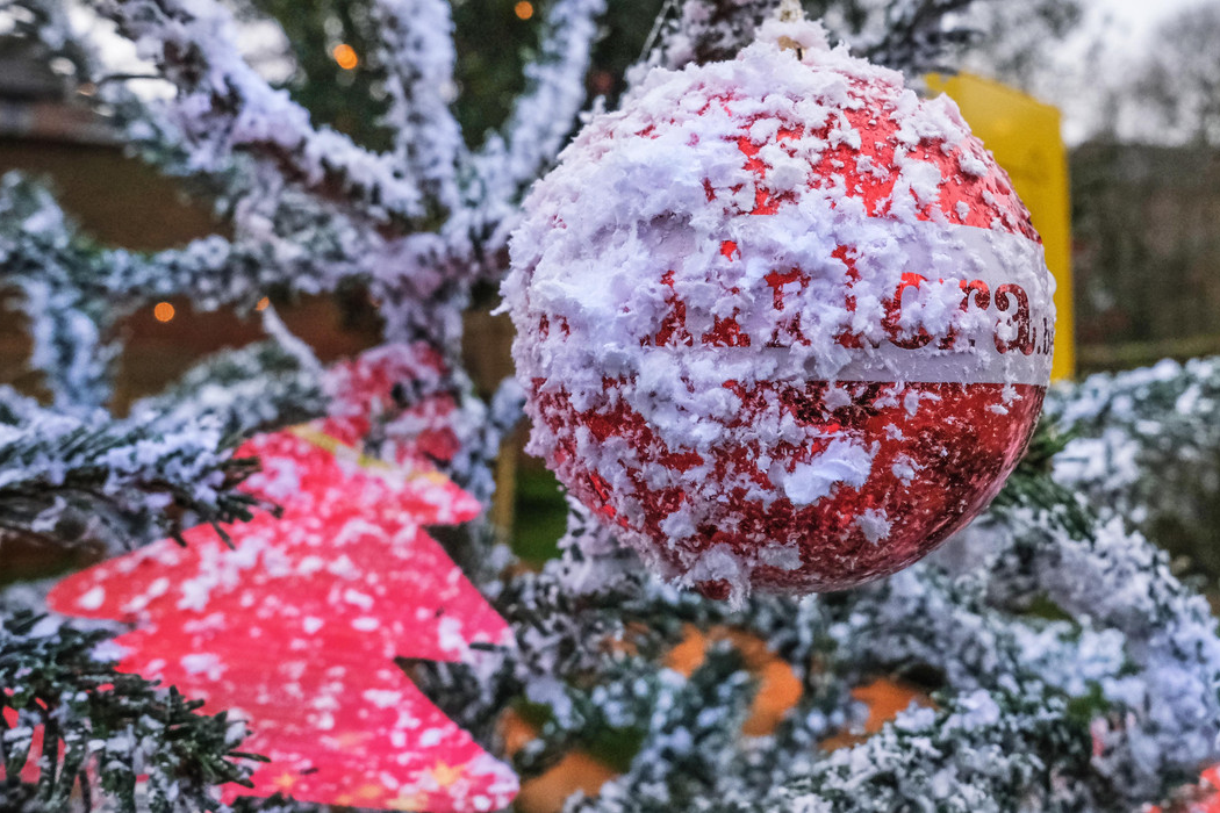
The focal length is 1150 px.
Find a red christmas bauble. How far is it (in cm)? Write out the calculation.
Pixel: (779, 319)
Edge pixels: (689, 69), (873, 576)
Apparent size = √((873 - 689)² + (576 - 69)²) = 539 px
Actual size ≈ 7.6 cm
Depth = focal length · actual size / apparent size = 1150 · 7.6 / 539 = 16.2 cm
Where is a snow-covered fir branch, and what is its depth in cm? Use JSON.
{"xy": [1182, 415], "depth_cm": 30.8}
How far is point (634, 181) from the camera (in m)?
0.160
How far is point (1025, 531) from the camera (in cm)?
22.5
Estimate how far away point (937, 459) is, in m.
0.165
